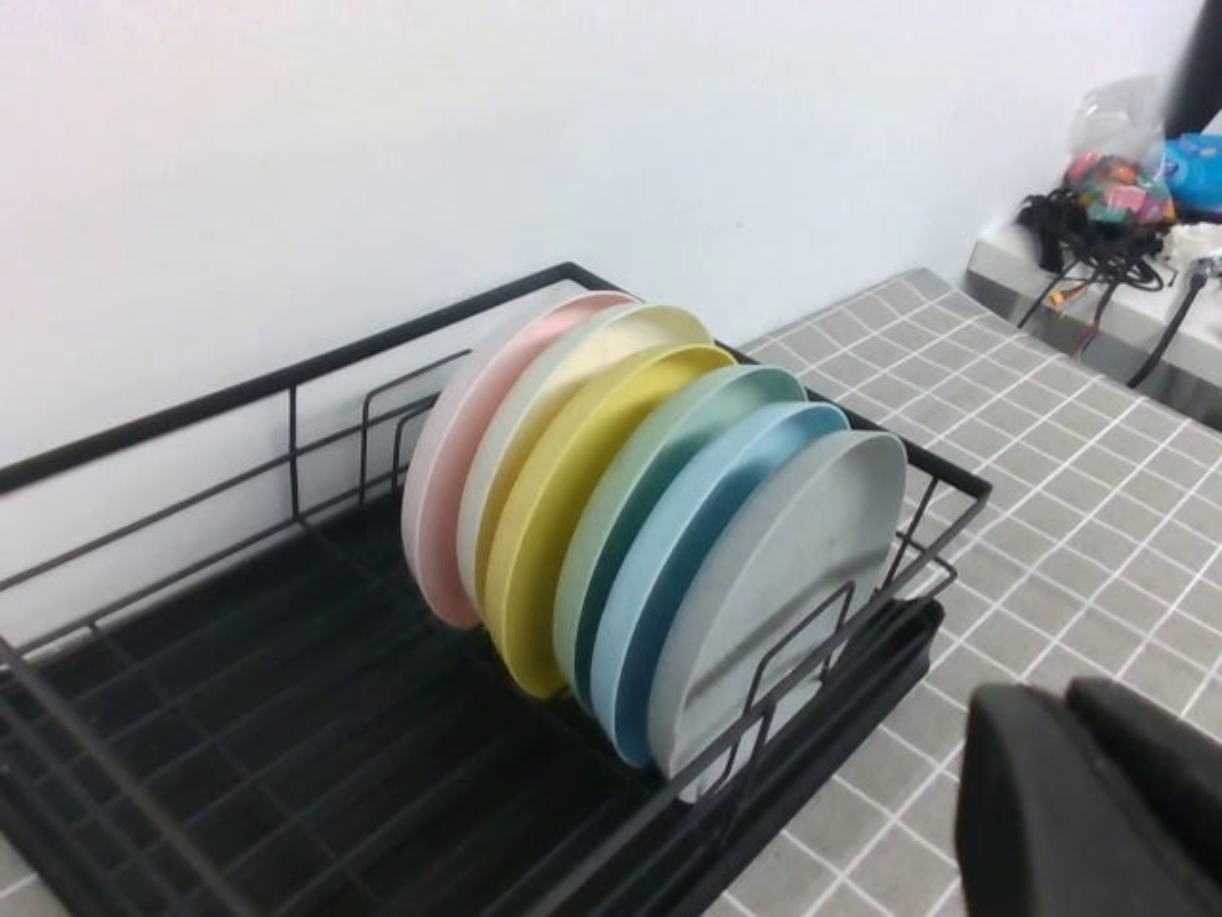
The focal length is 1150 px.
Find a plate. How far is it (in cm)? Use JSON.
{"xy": [732, 467], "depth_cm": 45.0}
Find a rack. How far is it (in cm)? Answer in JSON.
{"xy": [260, 734], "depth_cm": 52.7}
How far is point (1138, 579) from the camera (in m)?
0.726
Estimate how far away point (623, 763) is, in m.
0.536
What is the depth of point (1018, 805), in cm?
8.9
